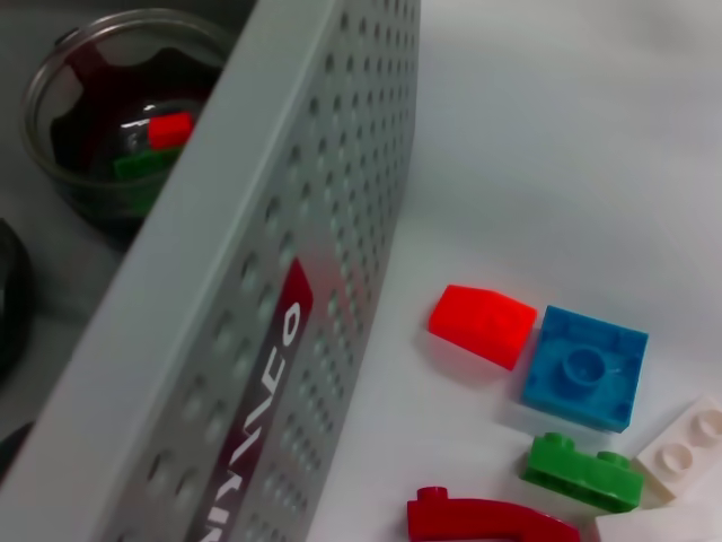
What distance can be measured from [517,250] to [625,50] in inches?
4.19

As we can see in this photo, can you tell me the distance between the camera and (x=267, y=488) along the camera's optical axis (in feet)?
0.46

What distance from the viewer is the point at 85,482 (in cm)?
6.4

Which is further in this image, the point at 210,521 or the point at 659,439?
the point at 659,439

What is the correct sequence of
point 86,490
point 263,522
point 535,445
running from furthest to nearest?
point 535,445, point 263,522, point 86,490

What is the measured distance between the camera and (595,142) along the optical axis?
26.7 centimetres

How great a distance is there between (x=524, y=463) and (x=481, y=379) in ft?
0.10

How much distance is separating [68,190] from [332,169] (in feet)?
0.40

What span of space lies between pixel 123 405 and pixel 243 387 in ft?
0.15

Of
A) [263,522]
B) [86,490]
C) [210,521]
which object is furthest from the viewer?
[263,522]

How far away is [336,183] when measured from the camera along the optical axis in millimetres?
141

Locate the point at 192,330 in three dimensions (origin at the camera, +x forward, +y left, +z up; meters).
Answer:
(0.071, 0.017, -0.006)

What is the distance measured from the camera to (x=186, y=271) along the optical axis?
7.3 centimetres

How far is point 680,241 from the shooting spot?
24.5 cm

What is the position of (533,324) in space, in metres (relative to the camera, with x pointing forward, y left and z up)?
(0.218, -0.057, -0.016)

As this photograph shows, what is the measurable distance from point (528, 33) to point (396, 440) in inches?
7.24

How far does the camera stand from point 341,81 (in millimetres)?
129

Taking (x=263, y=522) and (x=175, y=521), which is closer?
(x=175, y=521)

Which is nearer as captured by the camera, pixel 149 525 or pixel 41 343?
pixel 149 525

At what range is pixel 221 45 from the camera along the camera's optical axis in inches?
9.52

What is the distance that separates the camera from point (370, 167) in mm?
173

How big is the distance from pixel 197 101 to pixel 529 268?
140 millimetres

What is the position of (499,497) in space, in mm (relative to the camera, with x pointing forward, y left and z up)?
(211, -44, -68)
